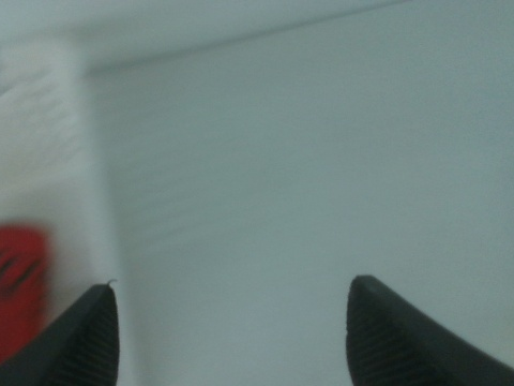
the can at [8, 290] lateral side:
left
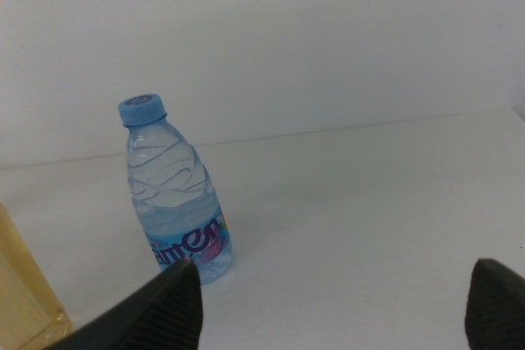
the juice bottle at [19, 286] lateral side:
left
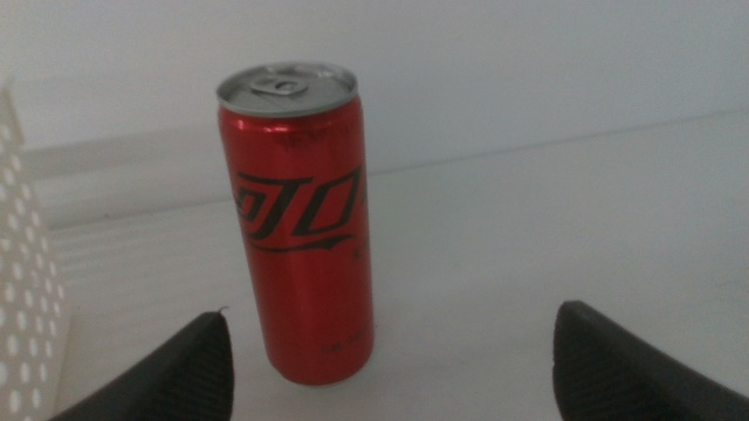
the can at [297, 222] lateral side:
left
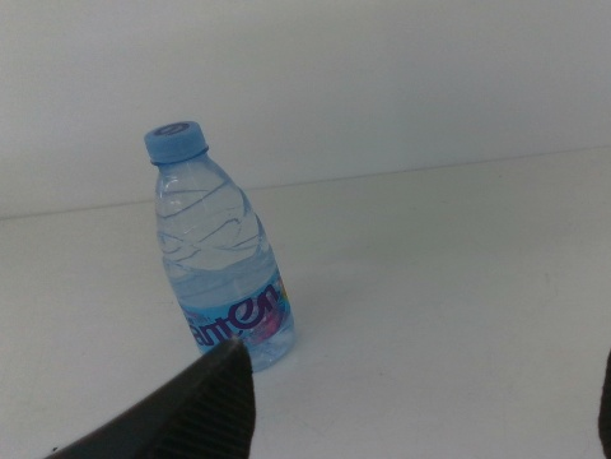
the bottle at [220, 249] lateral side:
left
